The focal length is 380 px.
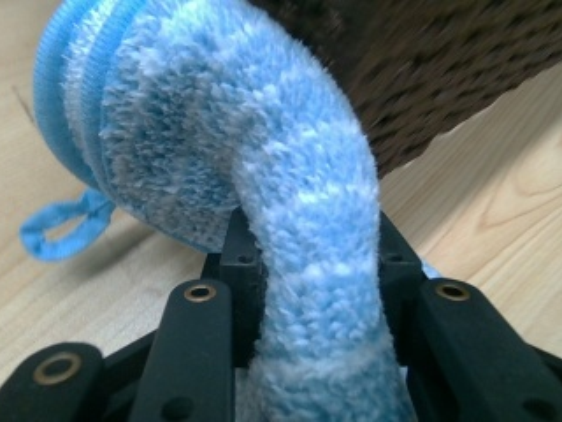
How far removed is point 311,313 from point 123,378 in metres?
0.04

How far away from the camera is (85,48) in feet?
0.26

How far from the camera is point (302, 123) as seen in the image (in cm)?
7.4

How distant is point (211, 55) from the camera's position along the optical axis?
0.240 ft

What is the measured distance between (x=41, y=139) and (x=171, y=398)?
0.18 m

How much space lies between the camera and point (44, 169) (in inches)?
6.95

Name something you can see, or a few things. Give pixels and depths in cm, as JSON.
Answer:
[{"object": "fluffy light-blue striped sock", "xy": [280, 201], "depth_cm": 7.5}]

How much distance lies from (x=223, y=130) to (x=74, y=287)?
11.6 cm

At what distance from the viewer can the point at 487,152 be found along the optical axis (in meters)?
0.20

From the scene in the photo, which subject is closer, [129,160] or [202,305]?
[202,305]

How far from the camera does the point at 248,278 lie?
7.6 centimetres

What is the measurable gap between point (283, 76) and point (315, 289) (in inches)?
1.60

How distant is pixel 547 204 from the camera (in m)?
0.18

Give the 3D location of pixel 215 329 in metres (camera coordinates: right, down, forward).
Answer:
(-0.011, 0.020, 0.063)

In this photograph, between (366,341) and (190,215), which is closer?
(366,341)

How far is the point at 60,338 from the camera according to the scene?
145mm

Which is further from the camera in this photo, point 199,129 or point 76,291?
point 76,291

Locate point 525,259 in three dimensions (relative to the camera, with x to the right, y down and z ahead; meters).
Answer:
(0.109, 0.021, 0.173)
